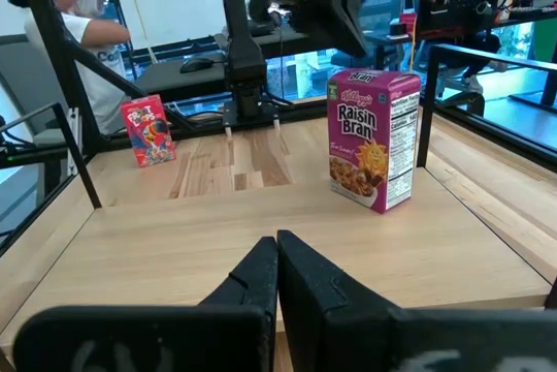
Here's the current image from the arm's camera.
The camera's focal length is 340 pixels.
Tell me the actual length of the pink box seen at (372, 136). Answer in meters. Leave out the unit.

0.130

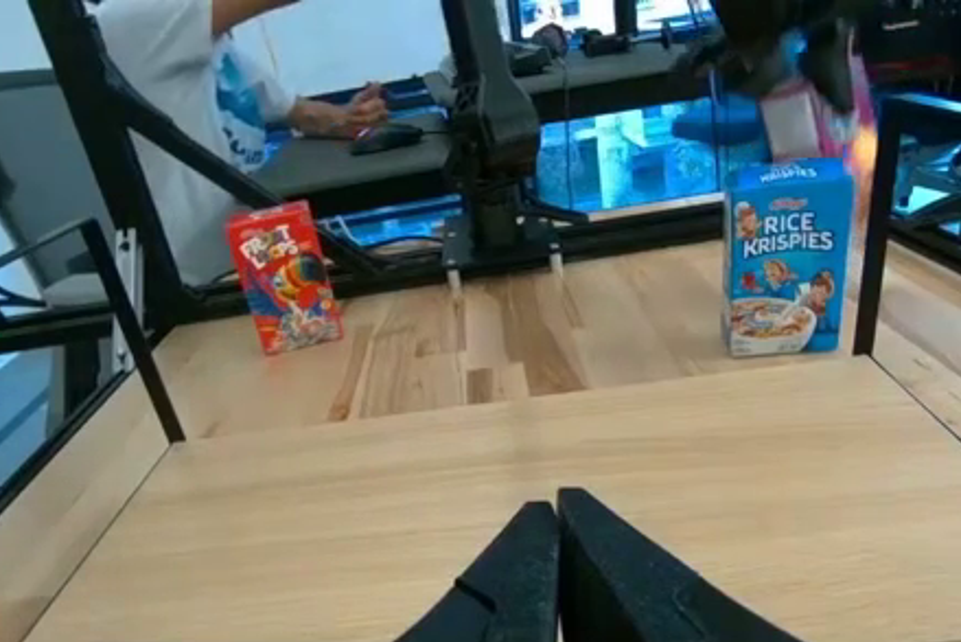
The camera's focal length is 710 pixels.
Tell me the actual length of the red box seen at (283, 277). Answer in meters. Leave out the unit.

0.122

